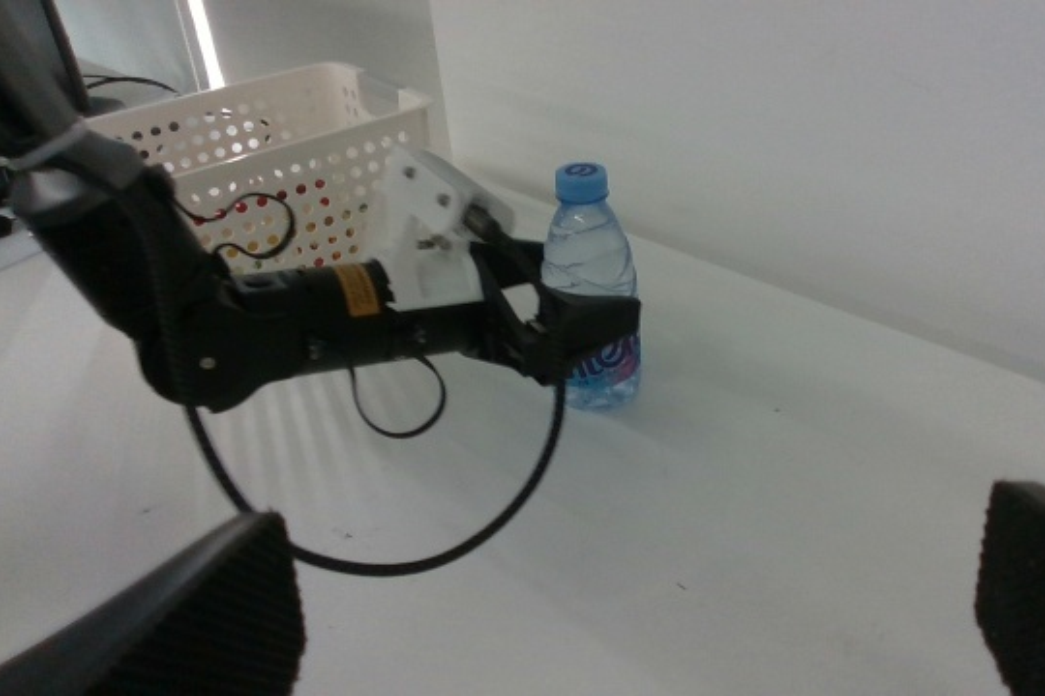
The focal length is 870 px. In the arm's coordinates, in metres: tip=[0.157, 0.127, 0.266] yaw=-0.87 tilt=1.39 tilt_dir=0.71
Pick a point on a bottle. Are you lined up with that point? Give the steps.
Bottle: pixel (589, 260)
Spot straight below the gripper: below the image
Offset right in the image ≈ -0.020 m
Offset up in the image ≈ 0.403 m
Image right, in the arm's axes = (cos(yaw), sin(yaw)) = (cos(-0.87), sin(-0.87)) = (0.645, -0.764)
Image up, in the arm's axes = (-sin(yaw), cos(yaw)) = (0.764, 0.645)
Move = offset right × image right + offset up × image up = -0.020 × (0.645, -0.764) + 0.403 × (0.764, 0.645) = (0.295, 0.275) m
New position = tip + move = (0.157, 0.127) + (0.295, 0.275) = (0.452, 0.402) m
Distance to move = √(0.295² + 0.275²) = 0.403 m
Lined up (within 0.02 m)? 0.403 ≥ 0.02, so no
